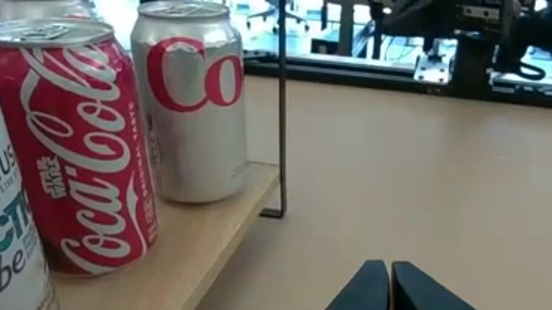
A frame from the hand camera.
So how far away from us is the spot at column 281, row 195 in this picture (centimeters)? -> 42.0 centimeters
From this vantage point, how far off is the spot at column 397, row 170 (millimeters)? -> 503 millimeters
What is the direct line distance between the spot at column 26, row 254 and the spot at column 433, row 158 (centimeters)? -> 43.9 centimeters
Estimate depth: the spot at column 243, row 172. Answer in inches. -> 13.7 inches
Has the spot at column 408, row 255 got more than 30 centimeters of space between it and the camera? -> yes
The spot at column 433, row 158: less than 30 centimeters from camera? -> no
